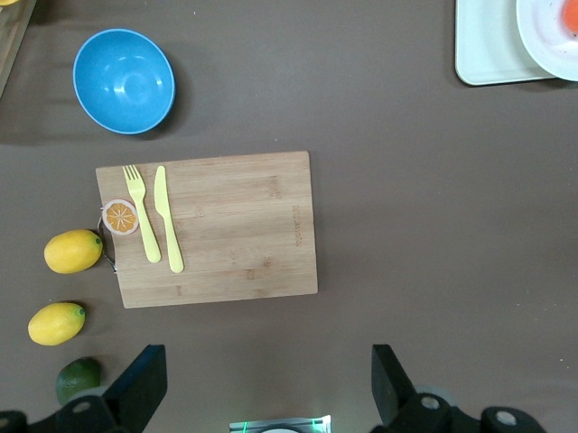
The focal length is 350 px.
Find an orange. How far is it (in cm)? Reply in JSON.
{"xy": [119, 212], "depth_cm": 54.7}
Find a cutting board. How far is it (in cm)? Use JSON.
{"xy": [241, 209], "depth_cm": 55.4}
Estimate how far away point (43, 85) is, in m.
0.517
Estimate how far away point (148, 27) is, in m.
0.505
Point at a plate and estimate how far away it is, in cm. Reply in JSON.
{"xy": [551, 44], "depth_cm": 52.4}
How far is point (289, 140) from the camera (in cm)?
54.6
